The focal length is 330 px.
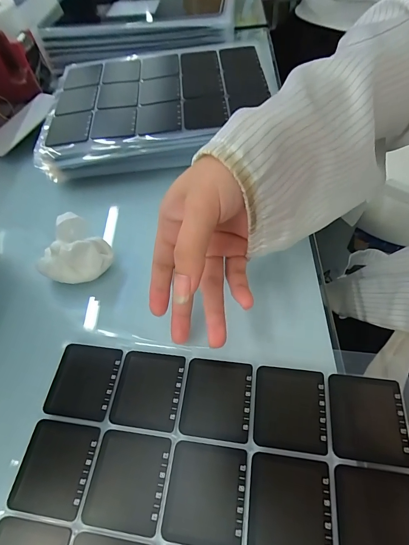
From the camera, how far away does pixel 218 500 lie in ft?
0.69

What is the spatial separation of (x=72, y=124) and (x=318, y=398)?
384mm

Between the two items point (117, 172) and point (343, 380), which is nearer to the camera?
point (343, 380)

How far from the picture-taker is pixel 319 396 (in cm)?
23.9

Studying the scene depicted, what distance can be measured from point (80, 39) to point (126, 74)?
6.39 inches

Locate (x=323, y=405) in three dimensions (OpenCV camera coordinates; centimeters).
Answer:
(8.5, 9.6, 23.6)

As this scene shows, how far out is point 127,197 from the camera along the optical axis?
410 mm

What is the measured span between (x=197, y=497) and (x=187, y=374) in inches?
3.15

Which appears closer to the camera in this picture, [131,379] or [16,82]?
[131,379]

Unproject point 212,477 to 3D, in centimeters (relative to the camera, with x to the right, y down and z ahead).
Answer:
(0.5, 13.6, 21.7)

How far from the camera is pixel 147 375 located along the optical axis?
257 millimetres

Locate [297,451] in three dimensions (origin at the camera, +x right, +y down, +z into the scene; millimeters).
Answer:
(63, 120, 221)

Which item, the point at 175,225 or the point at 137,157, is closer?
the point at 175,225

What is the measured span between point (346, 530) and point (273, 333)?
0.432 ft

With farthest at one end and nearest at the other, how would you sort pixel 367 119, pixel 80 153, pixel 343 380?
pixel 80 153, pixel 343 380, pixel 367 119

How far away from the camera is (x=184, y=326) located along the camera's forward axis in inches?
10.21

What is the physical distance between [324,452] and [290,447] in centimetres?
2.2

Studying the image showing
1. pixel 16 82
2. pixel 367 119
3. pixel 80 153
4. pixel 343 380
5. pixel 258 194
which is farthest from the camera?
pixel 16 82

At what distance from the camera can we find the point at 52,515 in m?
0.21

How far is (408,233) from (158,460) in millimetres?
708

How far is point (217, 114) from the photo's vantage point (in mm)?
377

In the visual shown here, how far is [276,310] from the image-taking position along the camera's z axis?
28.2 centimetres

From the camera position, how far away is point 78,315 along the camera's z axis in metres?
0.32
